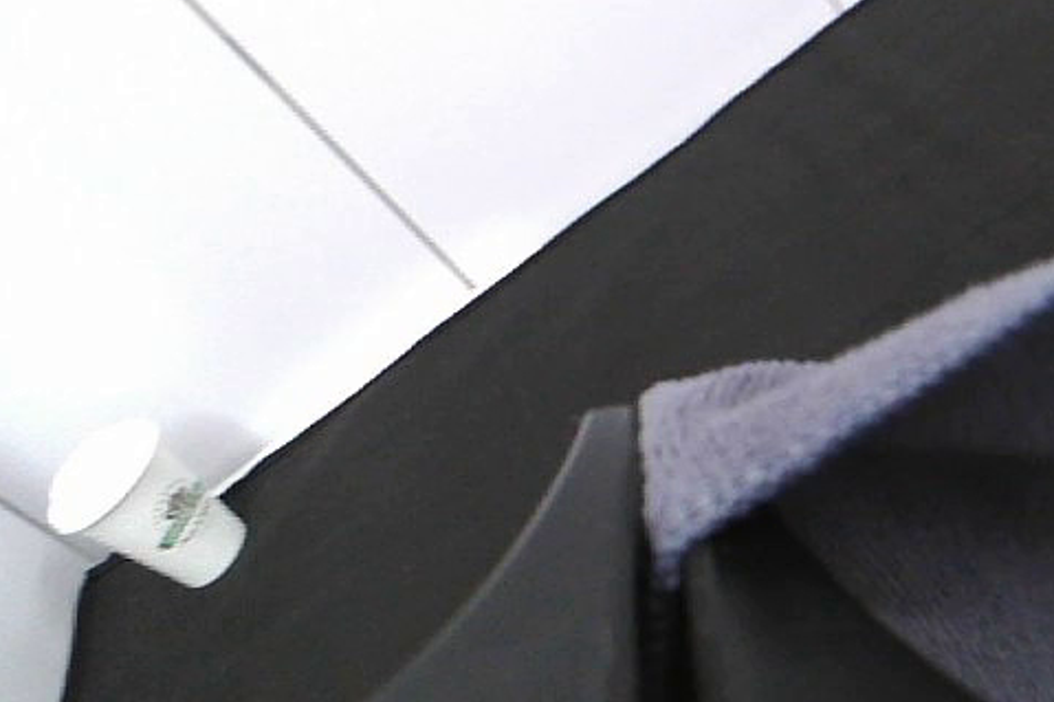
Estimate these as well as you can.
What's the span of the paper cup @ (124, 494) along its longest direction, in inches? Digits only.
4.9
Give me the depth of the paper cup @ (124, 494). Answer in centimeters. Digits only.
67.5
